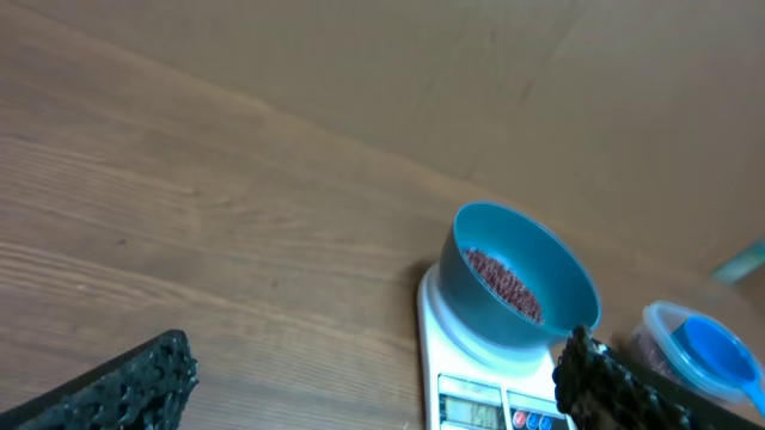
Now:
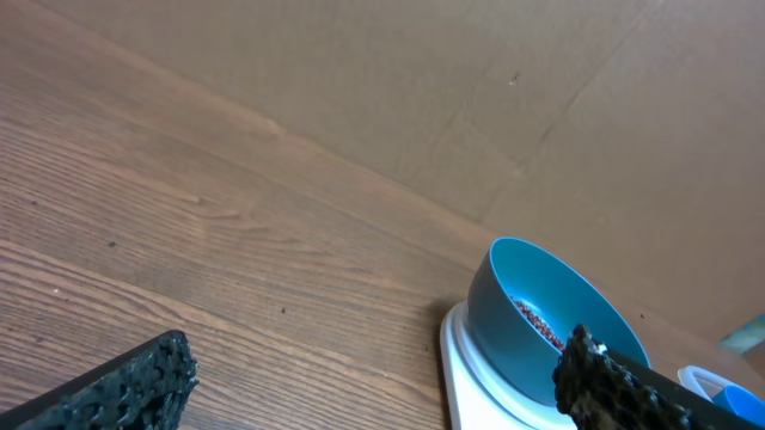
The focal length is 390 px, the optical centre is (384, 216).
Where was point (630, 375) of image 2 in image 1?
on the gripper
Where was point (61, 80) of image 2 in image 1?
[56, 89]
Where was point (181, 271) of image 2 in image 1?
[183, 259]
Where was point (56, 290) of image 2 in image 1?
[82, 286]
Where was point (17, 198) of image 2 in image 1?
[38, 210]
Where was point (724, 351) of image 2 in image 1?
[714, 284]
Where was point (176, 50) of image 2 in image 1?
[158, 40]
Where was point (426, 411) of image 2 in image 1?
[401, 359]
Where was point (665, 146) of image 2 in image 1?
[648, 92]
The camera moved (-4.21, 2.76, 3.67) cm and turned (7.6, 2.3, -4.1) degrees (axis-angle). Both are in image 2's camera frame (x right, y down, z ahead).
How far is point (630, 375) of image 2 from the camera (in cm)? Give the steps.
In image 1: it moves with the camera, so can't triangulate
Estimated depth ≈ 7.3 cm
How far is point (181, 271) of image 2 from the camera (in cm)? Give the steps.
In image 1: (183, 259)
Lens distortion: small
With the camera's turn undone = (183, 259) rotated by (-7.6, -2.3, 4.1) degrees = (153, 298)
Shift in x = 153 - 181 = -28 px
Pixels from centre = 153 - 384 = -231 px
Depth = (focal length · move right - pixels from centre · move ahead) / shift = (390 · (-4.21) - (-231) · 3.67) / (-28) = (-1641.9 - (-847.77)) / (-28) = -794.13 / (-28) = 28.4 cm
